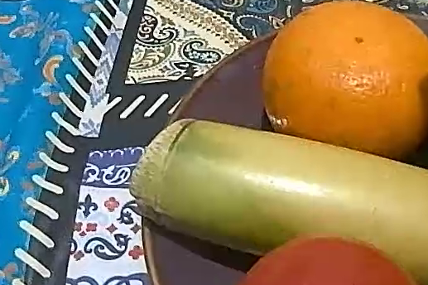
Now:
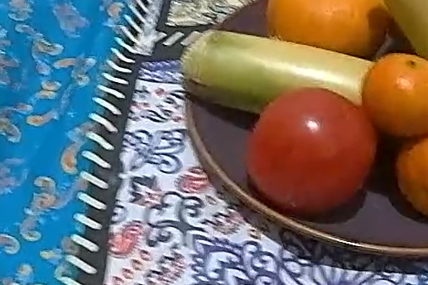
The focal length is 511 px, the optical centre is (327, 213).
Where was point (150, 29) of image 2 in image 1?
[100, 92]
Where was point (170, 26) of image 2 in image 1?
[128, 85]
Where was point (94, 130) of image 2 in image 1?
[21, 276]
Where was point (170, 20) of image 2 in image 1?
[129, 75]
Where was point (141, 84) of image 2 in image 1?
[85, 191]
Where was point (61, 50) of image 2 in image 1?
out of view
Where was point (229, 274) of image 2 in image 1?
out of view
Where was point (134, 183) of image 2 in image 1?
out of view
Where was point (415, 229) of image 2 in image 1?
out of view
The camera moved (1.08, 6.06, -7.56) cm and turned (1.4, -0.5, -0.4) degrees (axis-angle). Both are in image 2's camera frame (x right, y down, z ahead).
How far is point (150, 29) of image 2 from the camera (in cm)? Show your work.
Same point in image 1: (100, 92)
Lens distortion: too large to triangulate
Estimated depth ≈ 27.0 cm
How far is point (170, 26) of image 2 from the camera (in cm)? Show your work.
Same point in image 1: (128, 85)
Lens distortion: too large to triangulate
Estimated depth ≈ 27.7 cm
